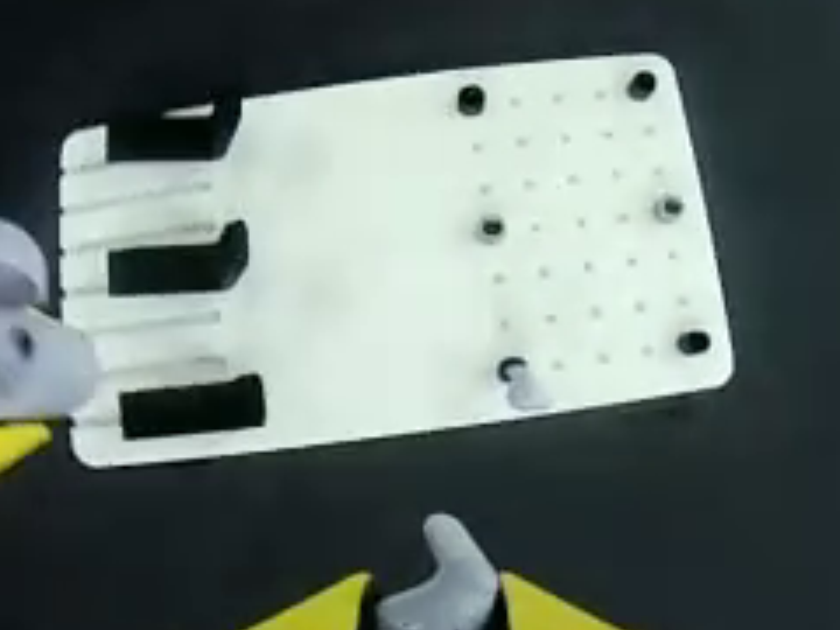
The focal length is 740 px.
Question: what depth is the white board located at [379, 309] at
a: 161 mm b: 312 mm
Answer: b

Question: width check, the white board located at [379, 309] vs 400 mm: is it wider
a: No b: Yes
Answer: a

